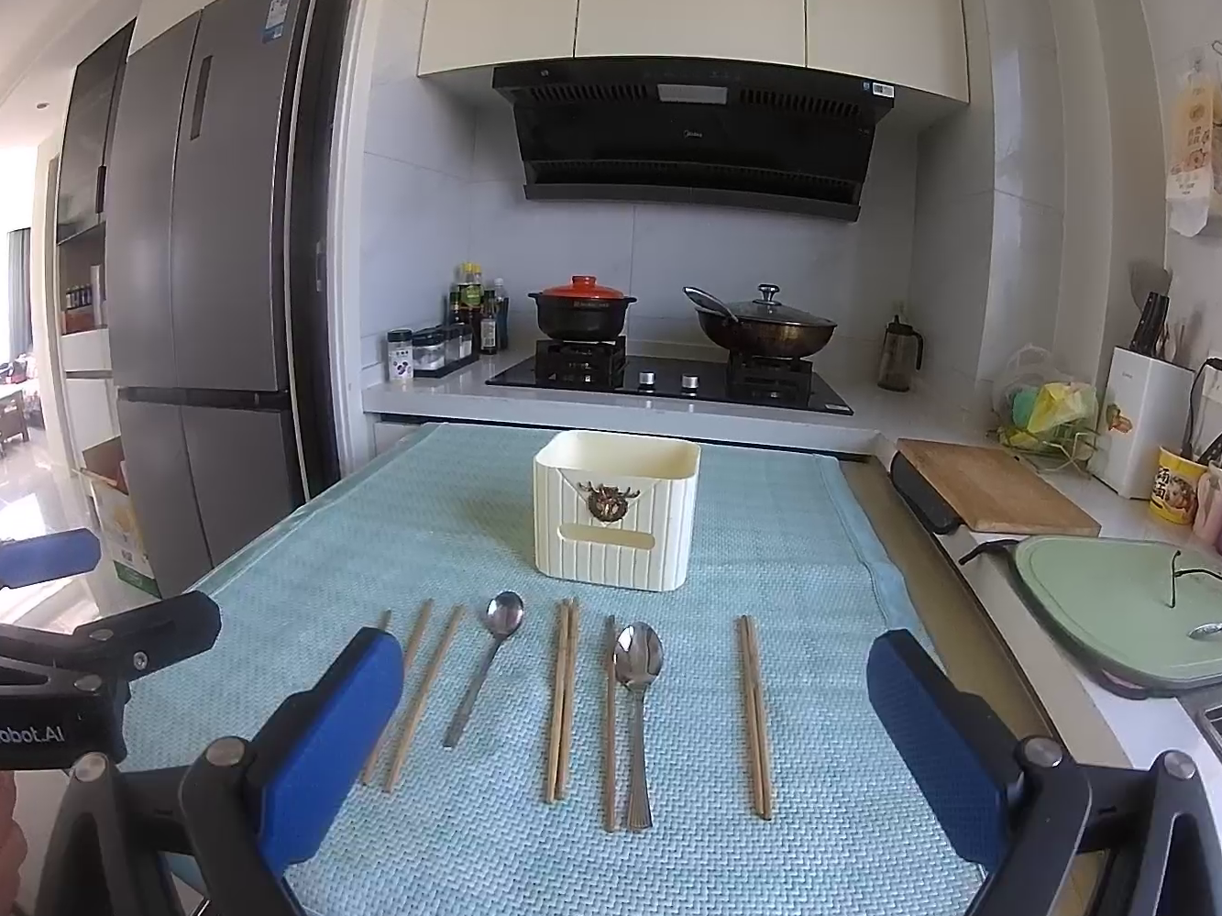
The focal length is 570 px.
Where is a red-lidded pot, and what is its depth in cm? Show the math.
Pixel: (583, 311)
Opposite edges: (537, 308), (626, 308)
Size in pixels = 626 - 537 = 89 px
Physical size ≈ 20.1 cm
Depth = focal length · physical size / size in pixels = 570 · 20.1 / 89 = 128.7 cm
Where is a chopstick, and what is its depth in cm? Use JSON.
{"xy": [424, 684], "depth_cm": 40.3}
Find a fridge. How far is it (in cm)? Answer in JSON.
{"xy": [201, 141], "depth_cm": 87.2}
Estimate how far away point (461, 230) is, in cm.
143.9
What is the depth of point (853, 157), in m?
1.15
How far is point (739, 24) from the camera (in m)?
0.90
